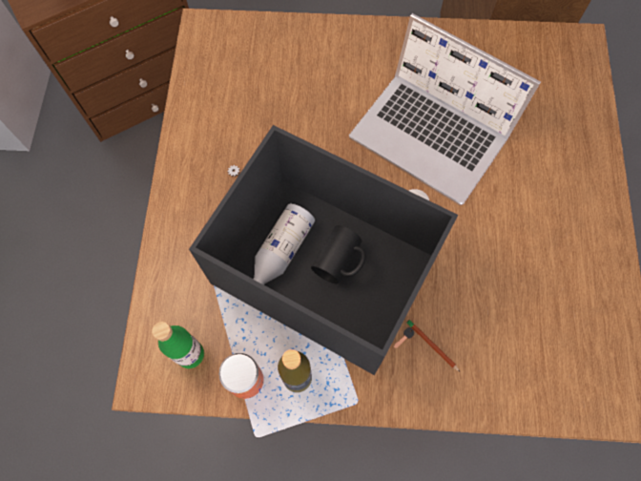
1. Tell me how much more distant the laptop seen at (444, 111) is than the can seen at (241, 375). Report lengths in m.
Approximately 0.32 meters
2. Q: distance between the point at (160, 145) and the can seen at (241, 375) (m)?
Approximately 0.61 meters
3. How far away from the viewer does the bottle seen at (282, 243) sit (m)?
Approximately 1.22 meters
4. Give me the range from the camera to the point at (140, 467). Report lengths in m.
Approximately 1.98 meters
